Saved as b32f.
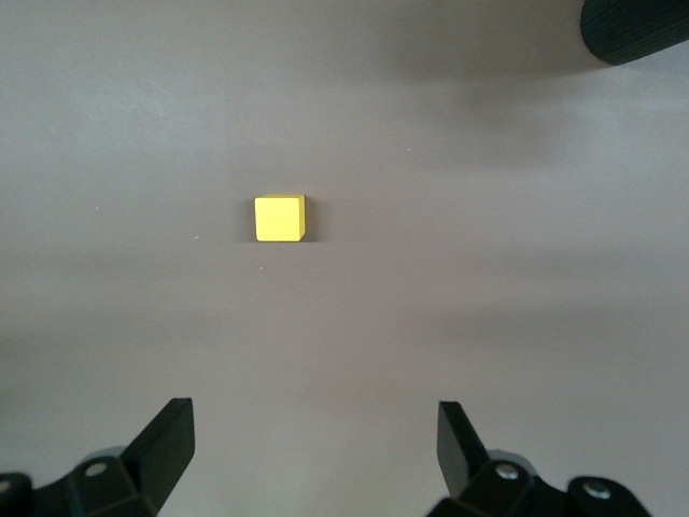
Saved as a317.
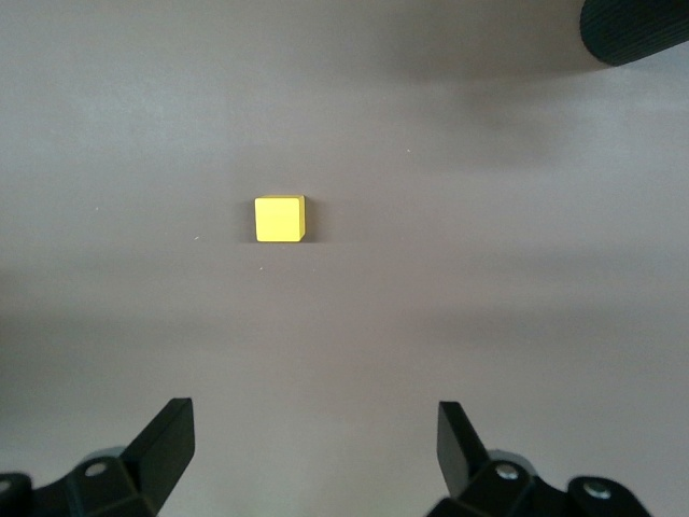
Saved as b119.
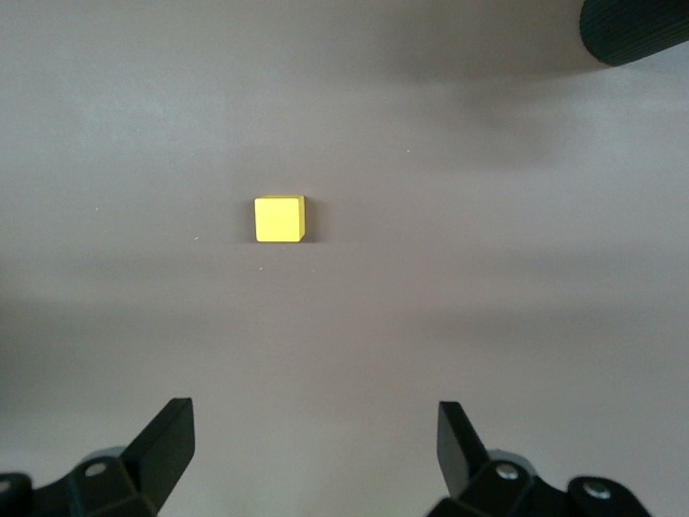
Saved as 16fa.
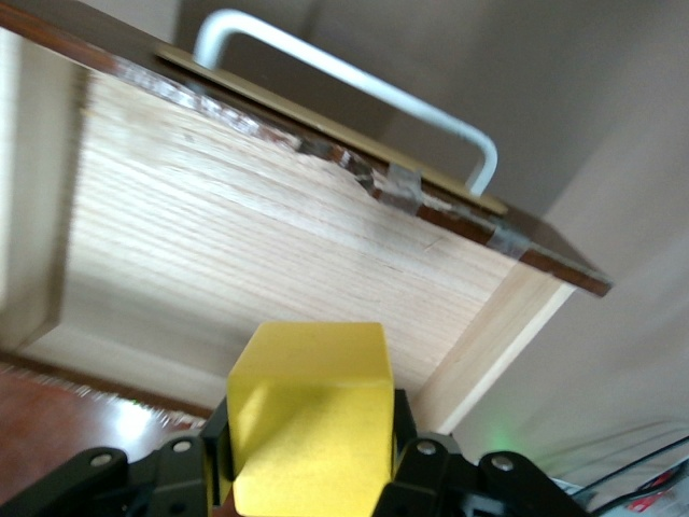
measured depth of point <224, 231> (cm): 30.1
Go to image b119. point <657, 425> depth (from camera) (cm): 56.7
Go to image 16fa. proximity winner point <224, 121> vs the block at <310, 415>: block at <310, 415>
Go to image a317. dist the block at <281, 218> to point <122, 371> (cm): 33.0
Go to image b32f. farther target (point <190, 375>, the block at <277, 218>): point <190, 375>
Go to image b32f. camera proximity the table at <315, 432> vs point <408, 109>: point <408, 109>
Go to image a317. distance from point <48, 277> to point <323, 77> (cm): 44.4
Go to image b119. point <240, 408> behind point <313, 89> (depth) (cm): 9.8
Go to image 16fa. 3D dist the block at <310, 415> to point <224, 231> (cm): 20.4
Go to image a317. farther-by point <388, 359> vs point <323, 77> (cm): 7.7
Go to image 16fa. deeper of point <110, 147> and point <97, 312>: point <97, 312>
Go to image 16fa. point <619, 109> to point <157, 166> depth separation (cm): 6.4
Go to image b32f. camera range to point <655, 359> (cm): 54.5
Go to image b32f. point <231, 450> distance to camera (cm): 60.0
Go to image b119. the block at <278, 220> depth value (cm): 47.1
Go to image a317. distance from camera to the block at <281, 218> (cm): 47.1
